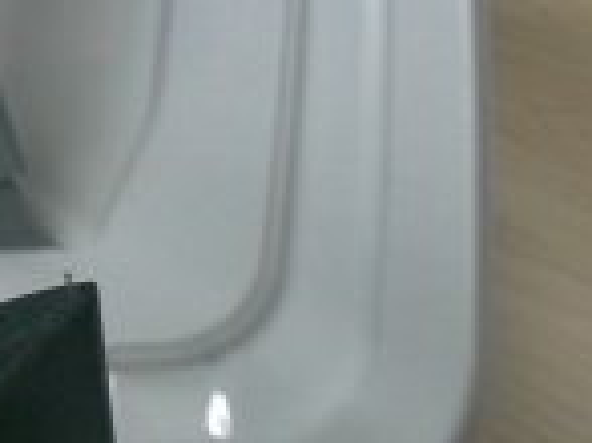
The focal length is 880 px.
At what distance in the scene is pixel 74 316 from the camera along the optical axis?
0.082m

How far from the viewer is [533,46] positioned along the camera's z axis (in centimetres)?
36.9

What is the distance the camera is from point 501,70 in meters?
0.363

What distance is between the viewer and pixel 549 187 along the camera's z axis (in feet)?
1.063

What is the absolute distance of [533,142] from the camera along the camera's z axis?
0.338m

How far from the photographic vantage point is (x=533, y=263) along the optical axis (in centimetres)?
30.6

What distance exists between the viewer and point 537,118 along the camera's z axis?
345 millimetres

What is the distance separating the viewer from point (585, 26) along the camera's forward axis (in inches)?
14.60

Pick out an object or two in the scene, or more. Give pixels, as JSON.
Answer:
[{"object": "lid", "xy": [187, 118]}]
